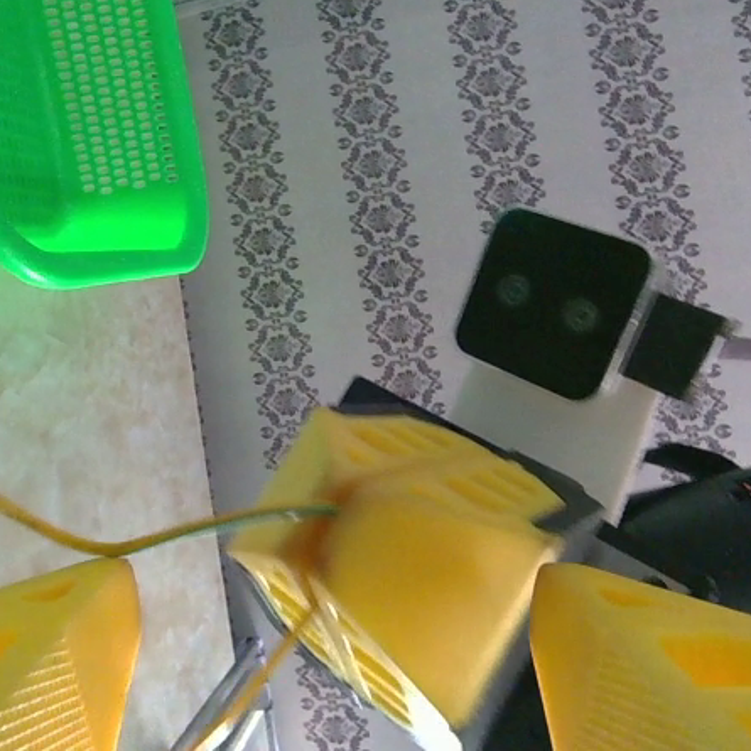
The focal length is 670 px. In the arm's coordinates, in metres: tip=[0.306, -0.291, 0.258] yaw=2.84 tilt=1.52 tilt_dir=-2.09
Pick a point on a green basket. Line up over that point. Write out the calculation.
Green basket: pixel (9, 122)
Going straight down, the gripper lands at: (335, 593)
Offset right in the picture: about 0.015 m, after correcting for the viewing angle (in raw pixels, the point is left of the landing spot)
Offset up in the picture: about 0.368 m
Picture right, in the arm's axes = (cos(yaw), sin(yaw)) = (cos(2.84), sin(2.84)) = (-0.955, 0.297)
Picture up, in the arm's axes = (-sin(yaw), cos(yaw)) = (-0.297, -0.955)
Move = offset right * picture right + offset up * picture up = 0.015 * (-0.955, 0.297) + 0.368 * (-0.297, -0.955) = (-0.124, -0.347) m
New position = tip + move = (0.306, -0.291) + (-0.124, -0.347) = (0.182, -0.638) m
Length of the move = sqrt((-0.124)^2 + (-0.347)^2) = 0.368 m
Lined up already (within 0.02 m)? 0.368 >= 0.02, so no
